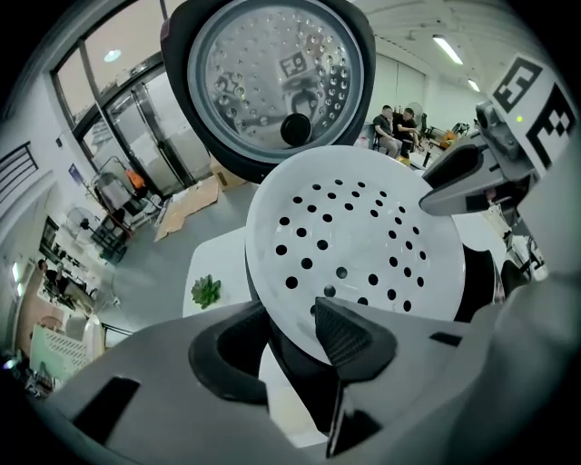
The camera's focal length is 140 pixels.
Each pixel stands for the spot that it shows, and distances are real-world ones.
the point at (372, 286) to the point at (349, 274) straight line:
2.6 cm
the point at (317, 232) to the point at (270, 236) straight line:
4.5 cm
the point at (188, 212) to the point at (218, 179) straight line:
76.0 cm
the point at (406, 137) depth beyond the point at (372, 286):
195.3 cm
